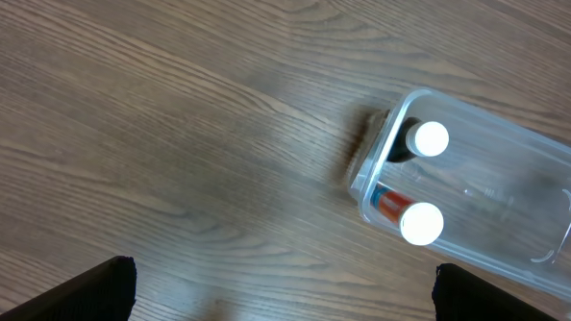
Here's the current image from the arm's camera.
**Question:** From the camera, how far is pixel (79,135)?
**Answer:** Approximately 35.2 cm.

**Question:** how far is pixel (375,83) from pixel (541,61) in real life
**Answer:** Approximately 21.3 cm.

**Question:** What's the spatial distance between pixel (460,316) and pixel (79,135)?
**Answer:** Approximately 39.7 cm.

**Question:** Calculate the distance from pixel (451,179) to pixel (549,6).
**Answer:** Approximately 24.1 cm.

**Question:** Compared with pixel (541,61), is pixel (460,316) closer to the camera? Write 1 for yes and 0 for no.
**Answer:** 1

**Question:** For this image, determine the depth of pixel (451,179).
**Answer:** Approximately 38.8 cm.

**Question:** how far away is pixel (69,171) from the camera in this shot
**Answer:** Approximately 35.4 cm.

**Question:** How far away from the viewer does pixel (375,83) sit?
**Answer:** Approximately 37.3 cm.

